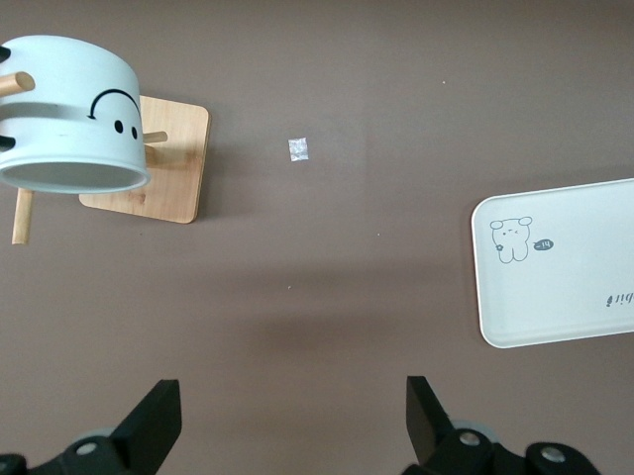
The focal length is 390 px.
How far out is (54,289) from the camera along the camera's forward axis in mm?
548

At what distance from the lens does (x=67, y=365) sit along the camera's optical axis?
1.838ft

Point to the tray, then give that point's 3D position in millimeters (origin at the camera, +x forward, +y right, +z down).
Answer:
(560, 262), at (544, 343, 30)

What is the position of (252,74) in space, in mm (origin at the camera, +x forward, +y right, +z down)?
(516, -92, -226)

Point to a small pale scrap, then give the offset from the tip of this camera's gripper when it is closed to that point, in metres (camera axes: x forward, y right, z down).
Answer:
(297,148), offset (0.363, -0.020, -0.190)

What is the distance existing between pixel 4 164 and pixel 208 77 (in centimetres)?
33.2

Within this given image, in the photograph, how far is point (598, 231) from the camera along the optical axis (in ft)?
1.768

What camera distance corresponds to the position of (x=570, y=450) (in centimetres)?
9.5

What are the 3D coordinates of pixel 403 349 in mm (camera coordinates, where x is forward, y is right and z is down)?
(559, 122, 158)

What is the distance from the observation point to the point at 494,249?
0.541m

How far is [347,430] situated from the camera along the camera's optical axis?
1.878 ft

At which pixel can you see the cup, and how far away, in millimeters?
(69,119), 240 millimeters

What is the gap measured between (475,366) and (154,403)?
0.535 meters

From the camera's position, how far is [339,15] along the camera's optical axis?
50.8cm

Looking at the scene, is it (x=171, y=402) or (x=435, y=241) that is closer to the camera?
(x=171, y=402)

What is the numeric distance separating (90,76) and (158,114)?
0.907 ft

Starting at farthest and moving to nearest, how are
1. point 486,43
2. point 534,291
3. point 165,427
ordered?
point 534,291
point 486,43
point 165,427

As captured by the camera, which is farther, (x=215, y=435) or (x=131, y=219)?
(x=215, y=435)

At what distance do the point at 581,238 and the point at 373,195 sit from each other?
303 millimetres

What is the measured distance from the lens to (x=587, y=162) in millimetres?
530
